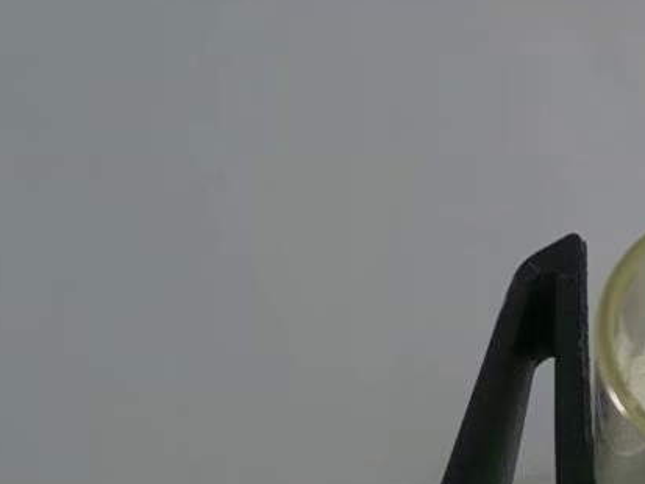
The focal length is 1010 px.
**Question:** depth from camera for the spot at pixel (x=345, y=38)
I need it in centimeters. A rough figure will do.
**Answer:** 42

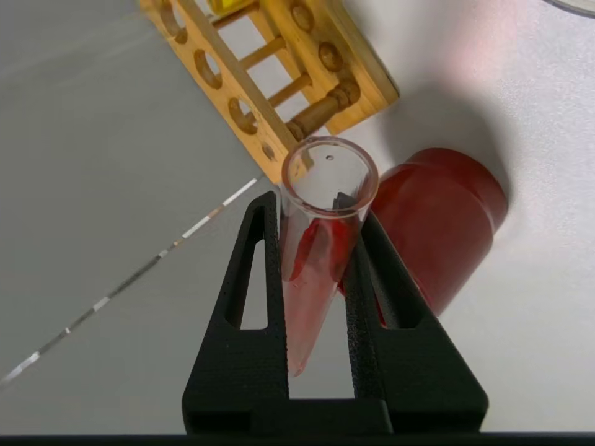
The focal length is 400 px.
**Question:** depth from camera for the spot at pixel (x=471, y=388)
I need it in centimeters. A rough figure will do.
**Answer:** 7

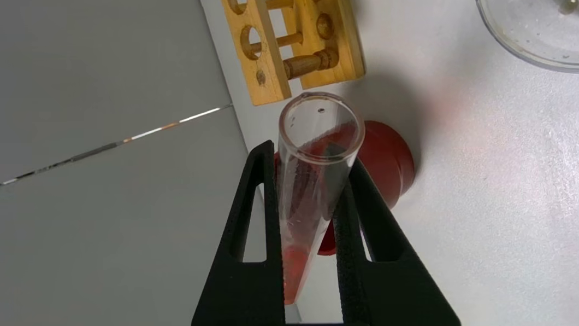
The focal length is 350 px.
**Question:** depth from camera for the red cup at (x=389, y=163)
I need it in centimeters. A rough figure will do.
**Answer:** 26

